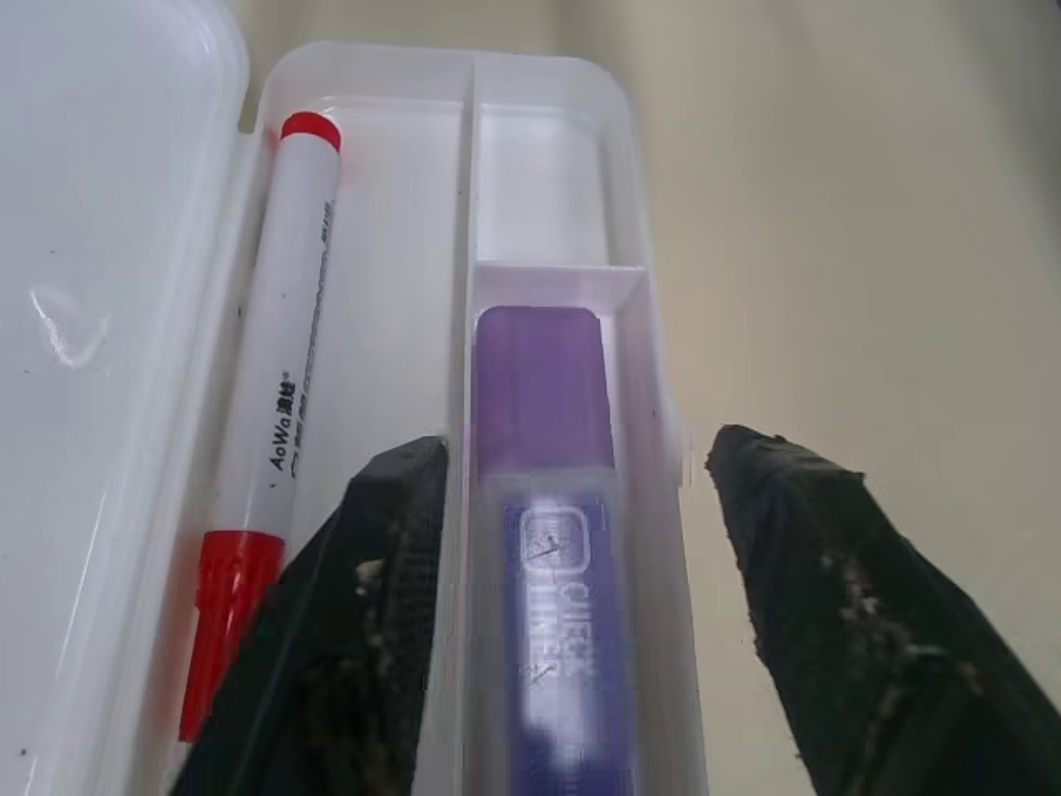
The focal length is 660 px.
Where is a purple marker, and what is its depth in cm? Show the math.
Position in the image: (551, 606)
Opposite edges: (481, 552), (617, 550)
Apparent size = sqrt((617 - 481)**2 + (552 - 550)**2) = 136 px
Physical size ~ 2.3 cm
Distance = focal length * physical size / apparent size = 660 * 2.3 / 136 = 11.2 cm
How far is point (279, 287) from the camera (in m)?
0.130
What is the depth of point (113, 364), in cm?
11.6
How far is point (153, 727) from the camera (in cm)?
10.3
